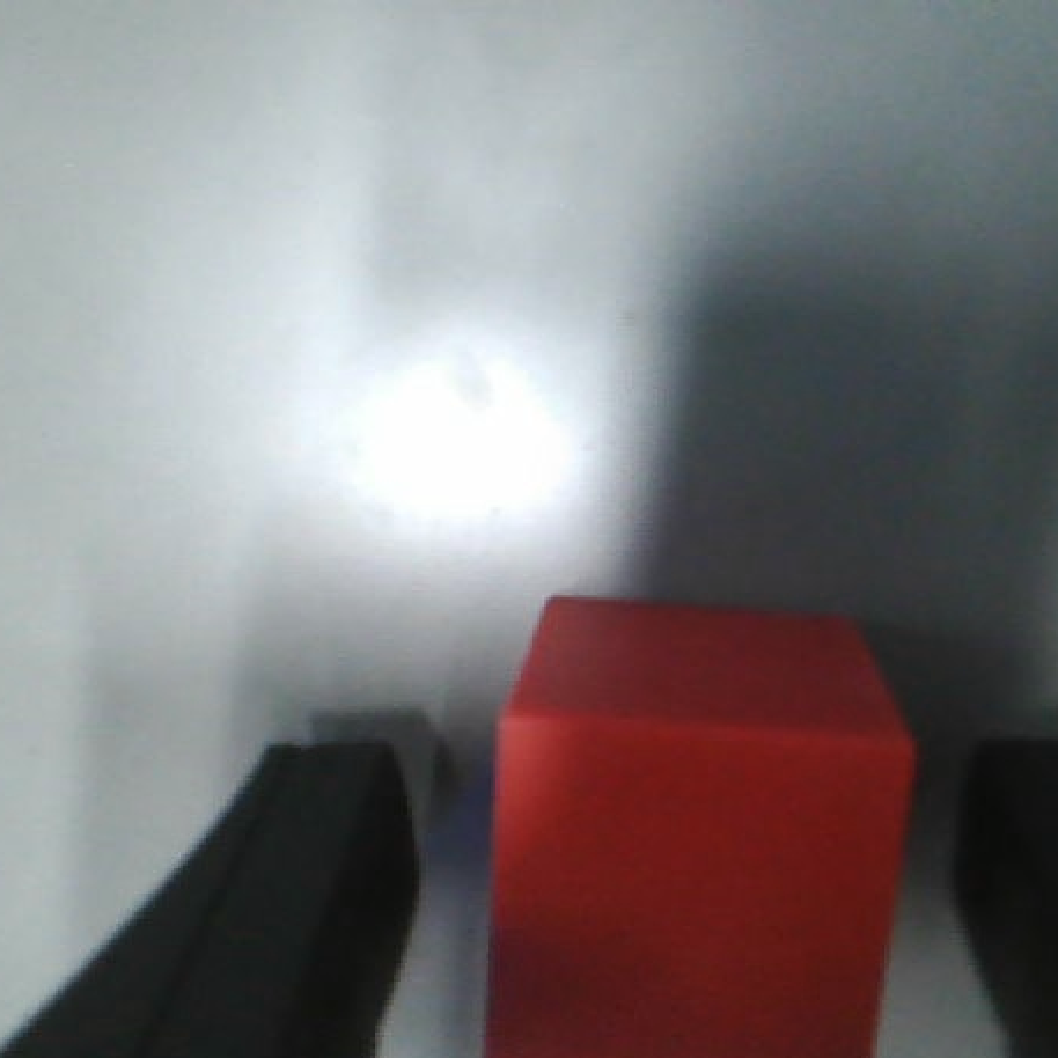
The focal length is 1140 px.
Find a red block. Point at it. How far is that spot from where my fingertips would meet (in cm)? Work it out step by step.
Where the fingertips would meet: pixel (676, 800), depth ≈ 12.0 cm
Red block: pixel (704, 765), depth ≈ 9.2 cm
Forward = object depth - fingertip depth = 9.2 - 12.0 = -2.8 cm
Right of the fingertips ≈ 0.2 cm
Down from the fingertips ≈ -1.0 cm
Distance = √(forward² + right² + down²) = √((-2.8)² + 0.2² + (-1.0)²) = 3.0 cm
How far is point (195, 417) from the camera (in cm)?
11.8
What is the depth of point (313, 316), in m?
0.116
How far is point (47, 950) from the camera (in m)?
0.132
